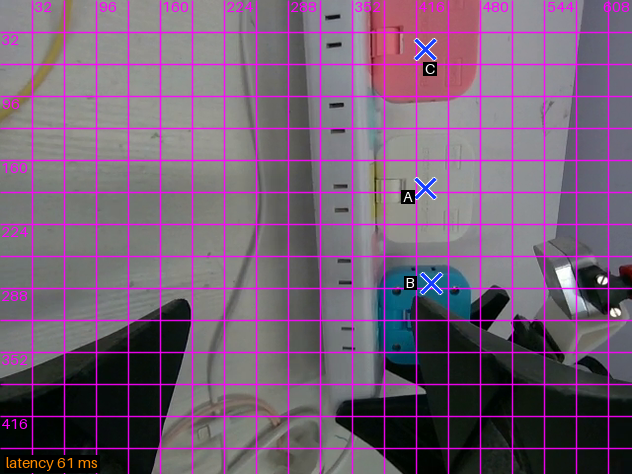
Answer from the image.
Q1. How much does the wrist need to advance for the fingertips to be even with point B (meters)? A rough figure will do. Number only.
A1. 0.06

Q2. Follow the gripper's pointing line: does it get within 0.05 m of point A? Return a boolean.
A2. false

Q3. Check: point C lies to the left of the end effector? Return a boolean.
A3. false

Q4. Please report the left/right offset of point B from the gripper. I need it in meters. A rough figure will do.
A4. right by 0.08

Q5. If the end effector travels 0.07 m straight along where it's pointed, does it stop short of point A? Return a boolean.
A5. true

